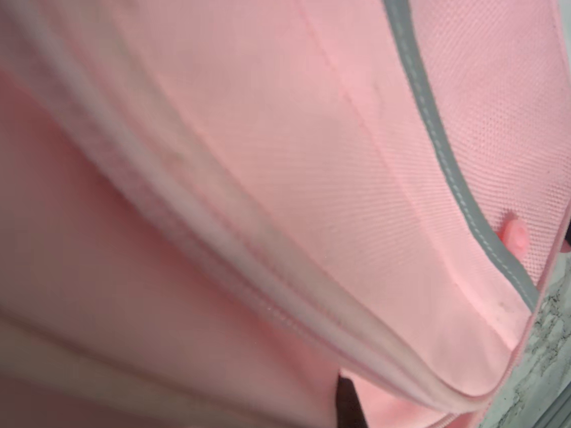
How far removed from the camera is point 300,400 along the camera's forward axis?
0.264 feet

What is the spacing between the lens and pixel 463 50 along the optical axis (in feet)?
0.295

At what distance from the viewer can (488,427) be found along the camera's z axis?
1.026 ft

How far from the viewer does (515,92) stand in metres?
0.112

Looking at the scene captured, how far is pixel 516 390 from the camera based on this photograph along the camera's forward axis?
1.109 ft

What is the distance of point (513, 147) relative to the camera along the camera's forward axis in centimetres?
11.9

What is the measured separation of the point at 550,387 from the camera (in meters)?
0.398

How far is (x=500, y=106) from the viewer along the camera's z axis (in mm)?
108

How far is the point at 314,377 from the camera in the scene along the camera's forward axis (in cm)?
8.9
